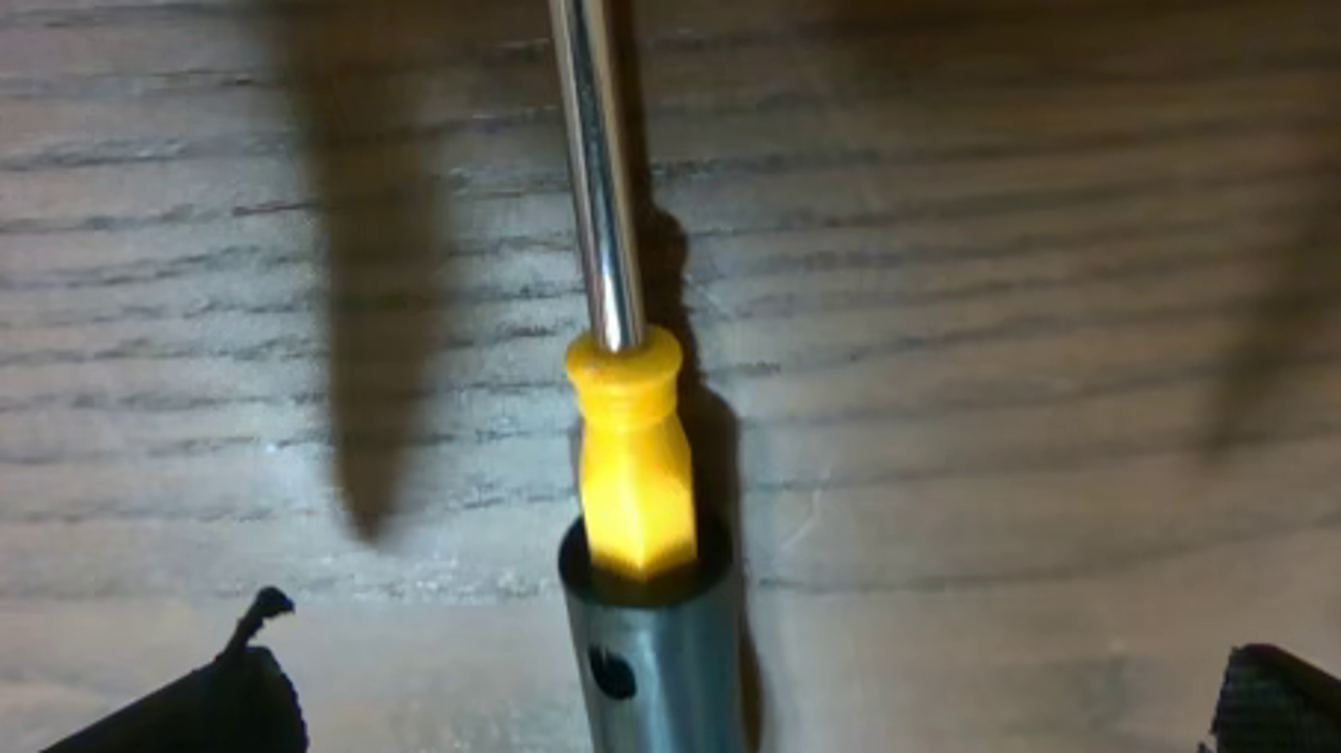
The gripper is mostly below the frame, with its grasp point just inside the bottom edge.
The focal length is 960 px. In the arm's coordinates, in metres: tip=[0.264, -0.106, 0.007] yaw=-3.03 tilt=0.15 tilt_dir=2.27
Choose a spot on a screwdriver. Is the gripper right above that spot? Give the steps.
Screwdriver: at (648, 562)
Going straight down, the gripper lands at: (740, 673)
Gap right in the image ≈ -0.009 m
Gap up in the image ≈ 0.016 m
Image right, in the arm's axes = (cos(yaw), sin(yaw)) = (cos(-3.03), sin(-3.03)) = (-0.994, -0.111)
Image up, in the arm's axes = (-sin(yaw), cos(yaw)) = (0.111, -0.994)
Move = gap right × image right + gap up × image up = -0.009 × (-0.994, -0.111) + 0.016 × (0.111, -0.994) = (0.011, -0.015) m
New position = tip + move = (0.264, -0.106) + (0.011, -0.015) = (0.275, -0.121) m
Length of the move = √(0.011² + (-0.015)²) = 0.019 m
Lined up (within 0.02 m)? 0.019 < 0.02, so yes
